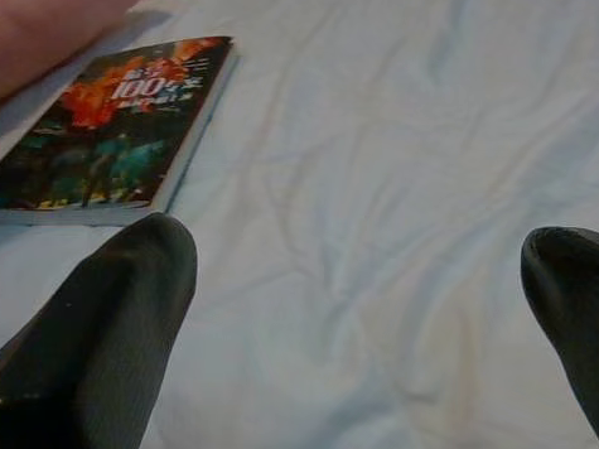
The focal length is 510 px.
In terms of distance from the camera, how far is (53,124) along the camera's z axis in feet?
1.336

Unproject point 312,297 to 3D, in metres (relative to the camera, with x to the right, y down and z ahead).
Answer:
(0.007, 0.035, 0.255)

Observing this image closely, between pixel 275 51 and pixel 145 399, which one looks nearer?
pixel 145 399

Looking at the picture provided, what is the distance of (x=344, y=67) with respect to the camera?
39.0cm

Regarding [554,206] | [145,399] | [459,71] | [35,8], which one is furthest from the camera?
[35,8]

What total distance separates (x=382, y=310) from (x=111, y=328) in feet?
0.616

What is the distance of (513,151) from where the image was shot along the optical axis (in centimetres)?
28.8

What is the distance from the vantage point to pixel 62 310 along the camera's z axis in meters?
0.068

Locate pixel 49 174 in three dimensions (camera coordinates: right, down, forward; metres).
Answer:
(-0.172, -0.035, 0.362)

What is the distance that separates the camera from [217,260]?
0.285 meters

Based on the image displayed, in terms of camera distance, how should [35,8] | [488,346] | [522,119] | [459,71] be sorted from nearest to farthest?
[488,346] < [522,119] < [459,71] < [35,8]

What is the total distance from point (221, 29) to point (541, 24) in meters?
0.283

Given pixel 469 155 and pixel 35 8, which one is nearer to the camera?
pixel 469 155

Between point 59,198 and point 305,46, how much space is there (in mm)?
226

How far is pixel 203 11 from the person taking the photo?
0.519 meters

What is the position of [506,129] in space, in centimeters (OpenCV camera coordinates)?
(12.5, -5.7, 30.2)

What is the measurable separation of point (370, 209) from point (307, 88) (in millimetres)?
140

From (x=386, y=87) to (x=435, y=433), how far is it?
0.235 m

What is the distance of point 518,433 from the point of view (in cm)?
20.1

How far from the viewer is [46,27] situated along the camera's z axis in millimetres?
431

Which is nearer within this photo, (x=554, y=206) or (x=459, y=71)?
(x=554, y=206)

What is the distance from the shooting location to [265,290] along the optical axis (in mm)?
265

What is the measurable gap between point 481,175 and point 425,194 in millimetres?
34
